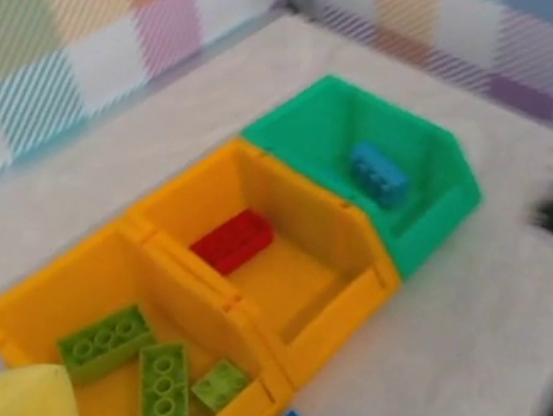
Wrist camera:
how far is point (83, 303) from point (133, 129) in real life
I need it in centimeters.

25 cm

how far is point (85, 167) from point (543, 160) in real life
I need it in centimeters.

45 cm

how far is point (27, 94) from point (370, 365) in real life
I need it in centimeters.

43 cm

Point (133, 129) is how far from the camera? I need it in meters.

0.71 m

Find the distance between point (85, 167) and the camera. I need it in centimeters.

67 cm

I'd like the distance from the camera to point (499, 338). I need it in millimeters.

512 mm

